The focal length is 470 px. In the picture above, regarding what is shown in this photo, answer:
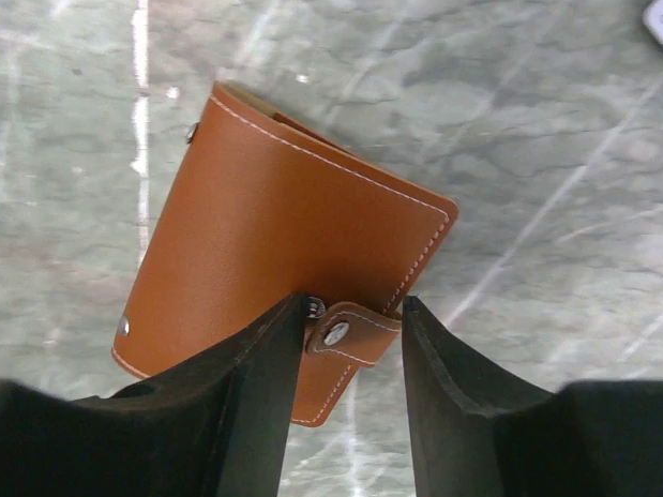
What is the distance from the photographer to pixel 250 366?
3.45 inches

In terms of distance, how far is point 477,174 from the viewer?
0.145m

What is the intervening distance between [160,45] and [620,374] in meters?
0.211

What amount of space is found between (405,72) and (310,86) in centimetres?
2.7

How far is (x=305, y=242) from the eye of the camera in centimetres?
14.0

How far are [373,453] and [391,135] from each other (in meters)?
0.147

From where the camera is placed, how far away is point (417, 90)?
0.133 meters

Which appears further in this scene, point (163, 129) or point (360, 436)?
point (360, 436)

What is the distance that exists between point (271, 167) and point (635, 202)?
0.401ft

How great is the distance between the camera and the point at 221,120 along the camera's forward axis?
0.128m

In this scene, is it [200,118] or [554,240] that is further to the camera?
[554,240]

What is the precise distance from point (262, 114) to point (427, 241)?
6.2cm

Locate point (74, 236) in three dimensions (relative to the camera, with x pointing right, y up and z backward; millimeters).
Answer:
(-83, 4, -156)

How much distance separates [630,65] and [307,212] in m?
0.104

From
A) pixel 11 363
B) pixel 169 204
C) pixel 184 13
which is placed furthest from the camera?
pixel 11 363

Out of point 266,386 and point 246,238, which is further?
point 246,238

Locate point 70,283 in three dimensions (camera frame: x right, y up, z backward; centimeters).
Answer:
(-8.9, -1.2, -16.5)

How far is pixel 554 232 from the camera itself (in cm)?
15.6

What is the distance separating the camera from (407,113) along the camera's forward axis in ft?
0.446

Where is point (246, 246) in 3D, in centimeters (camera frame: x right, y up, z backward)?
(-2.5, 0.1, -13.9)

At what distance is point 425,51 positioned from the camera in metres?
0.128

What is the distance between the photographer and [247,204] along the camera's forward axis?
13.3cm

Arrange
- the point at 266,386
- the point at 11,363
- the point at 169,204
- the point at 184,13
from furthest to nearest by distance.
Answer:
the point at 11,363 → the point at 169,204 → the point at 184,13 → the point at 266,386
